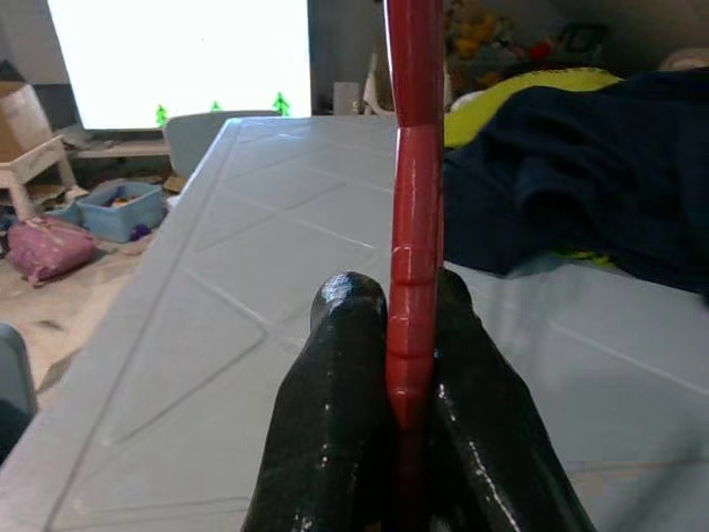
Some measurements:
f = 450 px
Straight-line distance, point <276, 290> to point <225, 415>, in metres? approx. 0.09m
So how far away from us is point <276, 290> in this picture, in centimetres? approx. 25cm
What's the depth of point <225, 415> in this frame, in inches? approx. 7in
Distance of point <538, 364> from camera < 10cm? no
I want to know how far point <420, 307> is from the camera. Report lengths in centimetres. approx. 6cm
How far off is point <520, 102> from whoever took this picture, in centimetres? approx. 34cm
